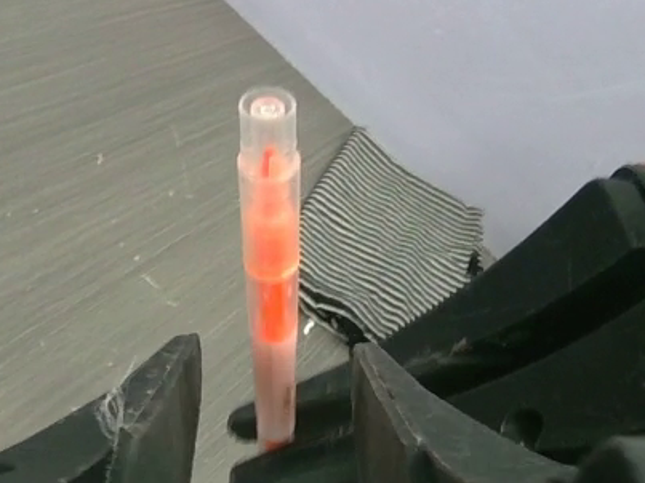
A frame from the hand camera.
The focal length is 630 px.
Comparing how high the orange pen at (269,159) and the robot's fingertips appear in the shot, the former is higher.
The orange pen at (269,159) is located 6.4 centimeters from the end effector's fingertips.
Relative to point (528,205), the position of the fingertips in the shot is lower.
